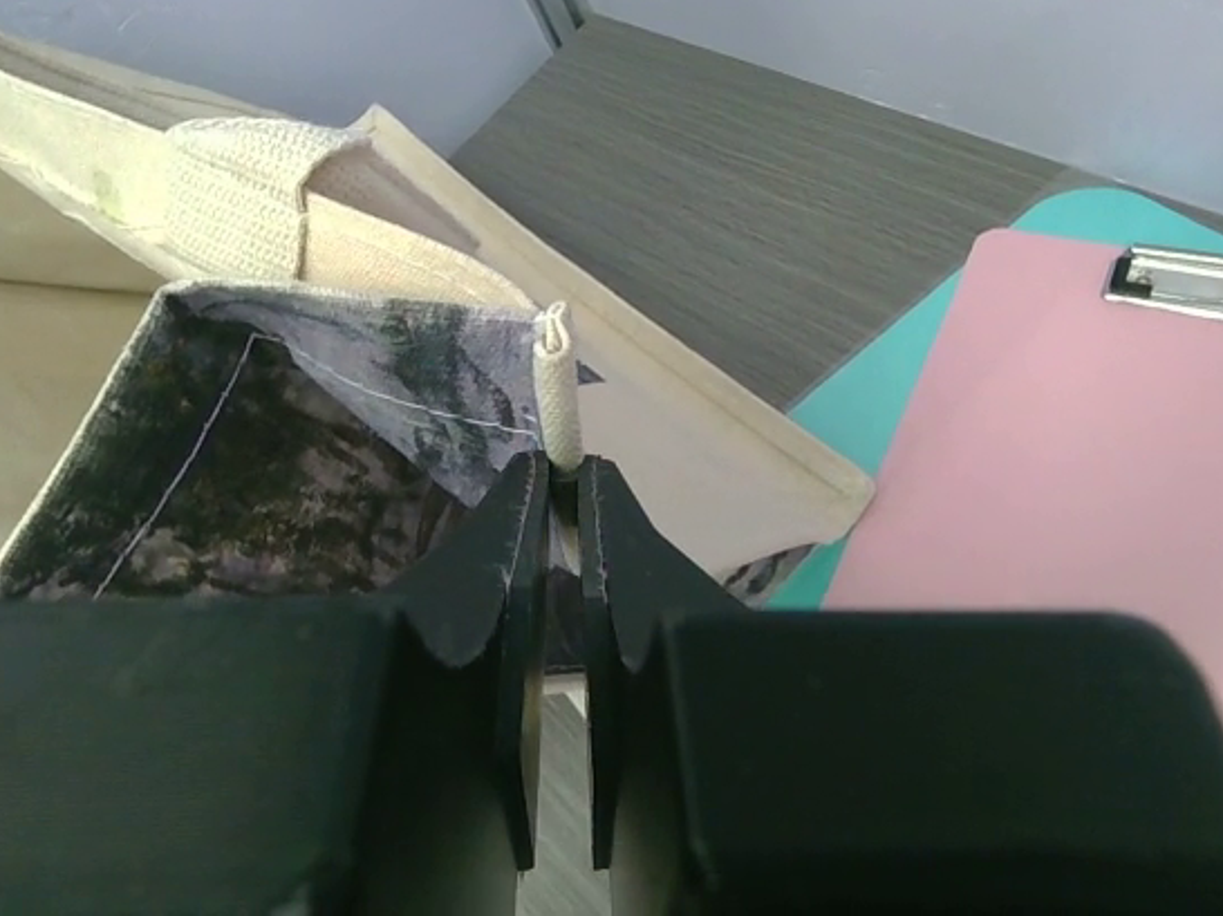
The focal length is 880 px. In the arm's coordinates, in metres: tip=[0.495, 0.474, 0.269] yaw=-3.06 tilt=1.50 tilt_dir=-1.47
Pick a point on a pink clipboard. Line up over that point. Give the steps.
Pink clipboard: pixel (1094, 451)
Where the gripper would land: (565, 483)
Offset right in the image ≈ 0.133 m
Offset up in the image ≈ 0.107 m
Image right, in the arm's axes = (cos(yaw), sin(yaw)) = (cos(-3.06), sin(-3.06)) = (-0.997, -0.082)
Image up, in the arm's axes = (-sin(yaw), cos(yaw)) = (0.082, -0.997)
Move = offset right · image right + offset up · image up = 0.133 · (-0.997, -0.082) + 0.107 · (0.082, -0.997) = (-0.124, -0.118) m
Goal = tip + move = (0.495, 0.474) + (-0.124, -0.118) = (0.371, 0.356) m
Length of the move = √((-0.124)² + (-0.118)²) = 0.171 m
Lined up before moving (within 0.02 m)? 0.171 ≥ 0.02, so no
